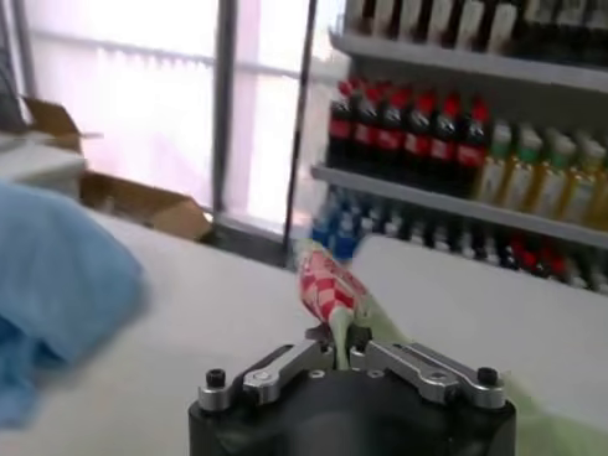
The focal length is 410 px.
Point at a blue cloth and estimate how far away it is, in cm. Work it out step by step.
Position in the image: (1, 291)
Endpoints: (30, 187), (30, 415)
Apparent span = 415 − 187 = 228 px
Real span ≈ 19.4 cm
Distance from the camera = focal length × real span ÷ apparent span = 410 × 19.4 ÷ 228 = 34.9 cm
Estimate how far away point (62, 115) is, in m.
2.02
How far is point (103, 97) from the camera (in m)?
2.05
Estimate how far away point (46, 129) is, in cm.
208.3
